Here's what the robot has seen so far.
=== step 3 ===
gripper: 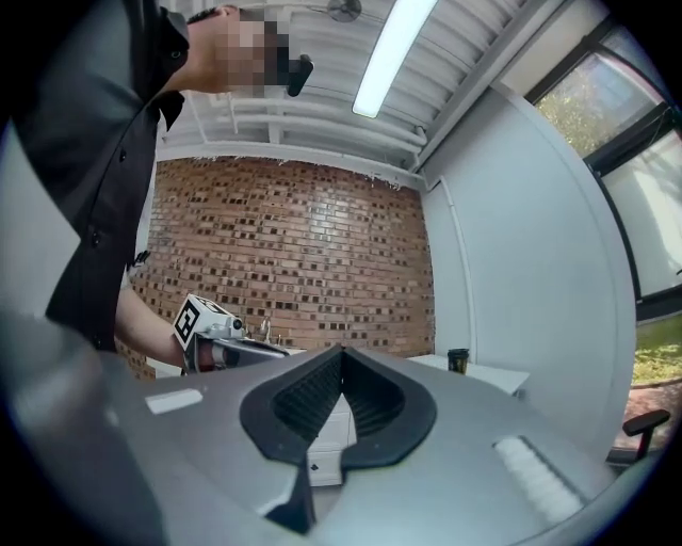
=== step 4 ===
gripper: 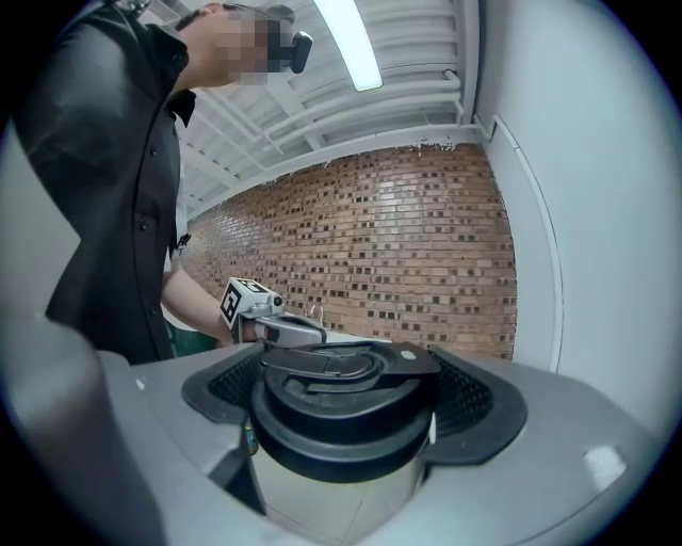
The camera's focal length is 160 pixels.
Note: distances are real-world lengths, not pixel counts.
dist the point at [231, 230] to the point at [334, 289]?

I'd say 1796 mm.

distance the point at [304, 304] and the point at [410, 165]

About 1434 mm, straight-line.

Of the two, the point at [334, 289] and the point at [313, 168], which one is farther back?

I'd go with the point at [313, 168].

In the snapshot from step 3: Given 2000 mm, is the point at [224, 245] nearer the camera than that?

yes

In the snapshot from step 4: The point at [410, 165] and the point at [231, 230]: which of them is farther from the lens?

The point at [231, 230], by depth.

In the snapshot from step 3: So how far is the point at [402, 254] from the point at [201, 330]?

Around 1389 mm.

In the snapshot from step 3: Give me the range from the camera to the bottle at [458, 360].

Approximately 505 mm.

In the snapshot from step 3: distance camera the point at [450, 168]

Around 1158 mm.

